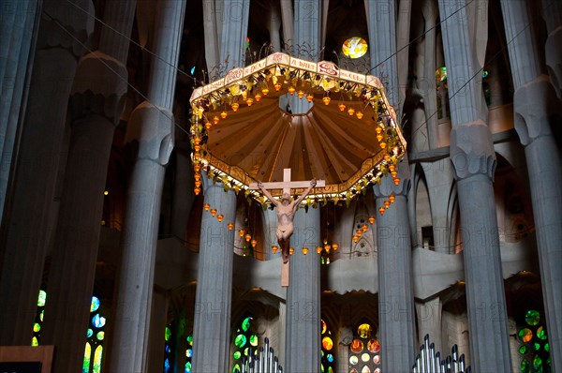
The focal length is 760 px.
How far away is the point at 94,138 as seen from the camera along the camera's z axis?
47.5 feet

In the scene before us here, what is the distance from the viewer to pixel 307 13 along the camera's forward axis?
730 inches

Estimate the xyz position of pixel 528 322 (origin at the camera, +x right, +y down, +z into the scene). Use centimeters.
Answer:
(657, 361, 2022)

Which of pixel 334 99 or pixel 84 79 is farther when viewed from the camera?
pixel 84 79

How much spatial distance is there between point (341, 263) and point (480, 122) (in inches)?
204

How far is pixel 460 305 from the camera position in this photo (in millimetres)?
20109

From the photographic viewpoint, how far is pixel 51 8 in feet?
41.2

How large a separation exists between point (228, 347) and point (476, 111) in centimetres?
759

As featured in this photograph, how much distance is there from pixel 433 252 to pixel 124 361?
28.1 feet

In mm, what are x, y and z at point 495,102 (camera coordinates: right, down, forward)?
(6022, -2348, 21359)

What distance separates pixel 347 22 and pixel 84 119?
465 inches

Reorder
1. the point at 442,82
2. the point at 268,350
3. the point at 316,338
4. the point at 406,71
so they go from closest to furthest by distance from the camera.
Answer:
the point at 268,350, the point at 316,338, the point at 406,71, the point at 442,82

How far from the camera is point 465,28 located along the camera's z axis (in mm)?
17984

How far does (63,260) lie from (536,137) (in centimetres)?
976

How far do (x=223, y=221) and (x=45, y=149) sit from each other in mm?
5884

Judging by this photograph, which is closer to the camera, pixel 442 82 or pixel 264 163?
pixel 264 163

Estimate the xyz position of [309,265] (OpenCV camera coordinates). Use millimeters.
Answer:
(625, 1731, 16672)

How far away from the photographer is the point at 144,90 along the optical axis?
17656mm

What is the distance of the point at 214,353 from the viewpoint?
15445mm

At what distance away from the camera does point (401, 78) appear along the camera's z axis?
734 inches

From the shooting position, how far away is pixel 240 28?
59.0 feet

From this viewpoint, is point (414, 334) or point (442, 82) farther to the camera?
point (442, 82)

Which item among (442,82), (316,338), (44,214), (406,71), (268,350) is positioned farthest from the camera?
(442,82)
